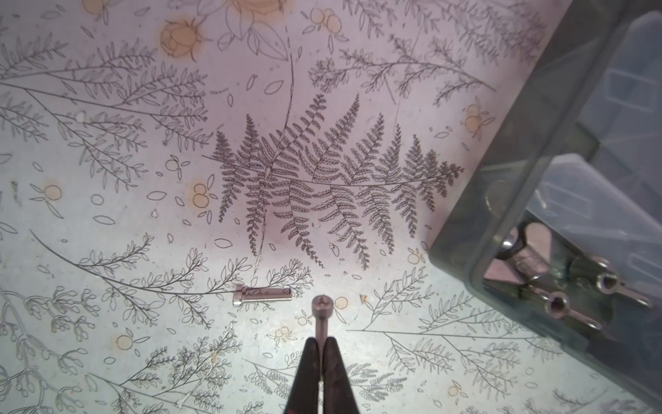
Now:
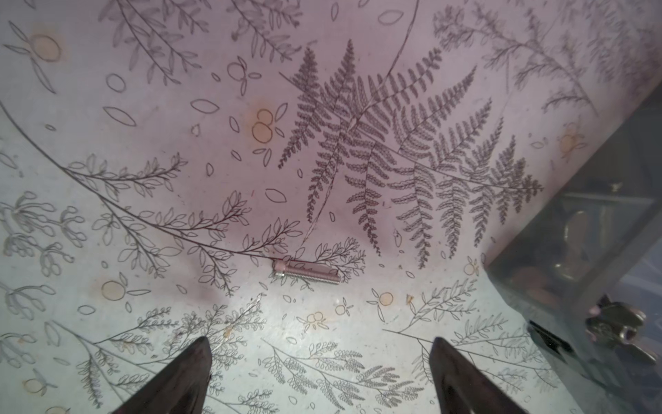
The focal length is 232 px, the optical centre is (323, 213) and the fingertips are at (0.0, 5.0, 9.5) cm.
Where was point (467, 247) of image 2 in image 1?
[404, 240]
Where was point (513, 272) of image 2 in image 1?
[452, 250]
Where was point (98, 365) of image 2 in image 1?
[126, 401]
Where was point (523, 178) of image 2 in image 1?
[438, 166]
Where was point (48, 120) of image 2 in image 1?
[62, 236]
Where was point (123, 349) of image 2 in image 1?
[140, 386]
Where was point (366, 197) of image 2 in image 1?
[296, 223]
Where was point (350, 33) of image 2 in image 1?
[246, 109]
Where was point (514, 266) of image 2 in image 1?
[451, 245]
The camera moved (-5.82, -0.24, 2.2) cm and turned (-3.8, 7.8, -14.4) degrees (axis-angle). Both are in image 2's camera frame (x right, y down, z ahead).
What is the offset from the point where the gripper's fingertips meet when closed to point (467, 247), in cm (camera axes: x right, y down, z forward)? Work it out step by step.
Same point in image 1: (404, 240)
Lens distortion: small
Without the rotation = (404, 240) rotated by (3.8, -7.8, 14.4) degrees = (363, 239)
Parallax in x = 363 − 467 = -104 px
Pixels from centre = 363 − 323 = 40 px
Depth = (focal length × move right − pixels from centre × move ahead) / parallax = (232 × (-5.82) − 40 × 2.2) / (-104) = (-1350.24 − 88) / (-104) = -1438.24 / (-104) = 13.8 cm
Right of the camera = (x − centre x) × depth / focal length = (467 − 323) × 13.8 / 232 = 8.6 cm
Down from the camera = (y − centre y) × depth / focal length = (247 − 213) × 13.8 / 232 = 2.0 cm
From the fingertips = (right, down, depth) − fingertips = (8.6, 2.0, 13.8) − (0.0, 5.0, 9.5) = (8.6, -3.0, 4.3) cm
If I closed now, would that point be between the fingertips? no
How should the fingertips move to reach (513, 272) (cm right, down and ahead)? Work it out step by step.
Same point in image 1: (452, 250)
Lens distortion: small
Without the rotation = (452, 250) rotated by (3.8, -7.8, 14.4) degrees = (402, 258)
Parallax in x = 402 − 513 = -111 px
Pixels from centre = 402 − 323 = 79 px
Depth = (focal length × move right − pixels from centre × move ahead) / parallax = (232 × (-5.82) − 79 × 2.2) / (-111) = (-1350.24 − 173.8) / (-111) = -1524.04 / (-111) = 13.7 cm
Right of the camera ≈ 11.2 cm
Down from the camera ≈ 3.2 cm
From the fingertips = (right, down, depth) − fingertips = (11.2, 3.2, 13.7) − (0.0, 5.0, 9.5) = (11.2, -1.8, 4.2) cm
If I closed now, would that point be between the fingertips? no
